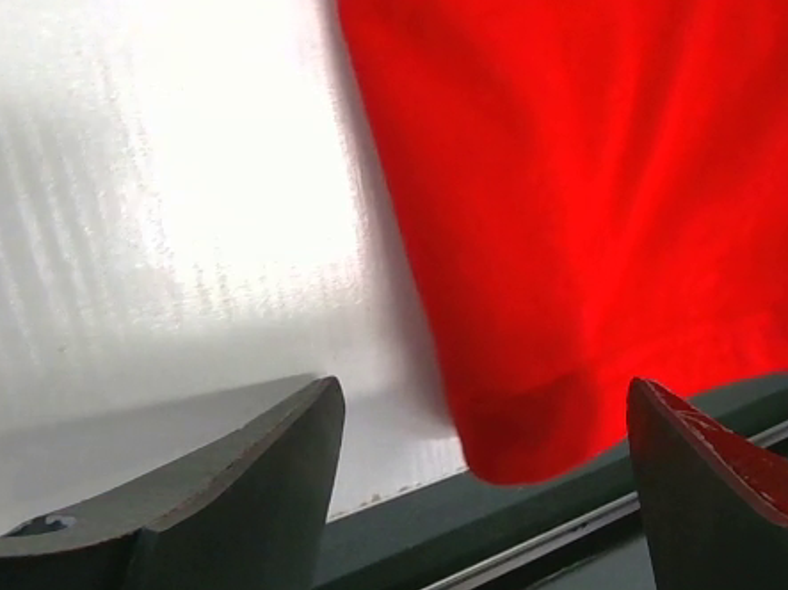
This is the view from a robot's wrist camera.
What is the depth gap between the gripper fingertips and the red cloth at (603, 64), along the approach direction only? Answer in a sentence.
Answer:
In the gripper's forward direction, the gap from the tips to the red cloth at (603, 64) measures 7.0 centimeters.
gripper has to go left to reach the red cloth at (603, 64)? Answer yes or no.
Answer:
No.
